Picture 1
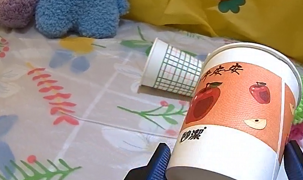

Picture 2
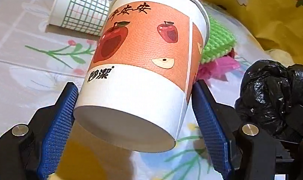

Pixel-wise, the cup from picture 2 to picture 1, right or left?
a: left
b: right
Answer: b: right
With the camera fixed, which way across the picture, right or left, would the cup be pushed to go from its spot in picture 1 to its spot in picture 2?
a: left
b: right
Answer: a: left
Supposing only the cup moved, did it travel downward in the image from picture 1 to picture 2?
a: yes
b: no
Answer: b: no
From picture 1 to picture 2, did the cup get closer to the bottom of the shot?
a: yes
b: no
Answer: b: no
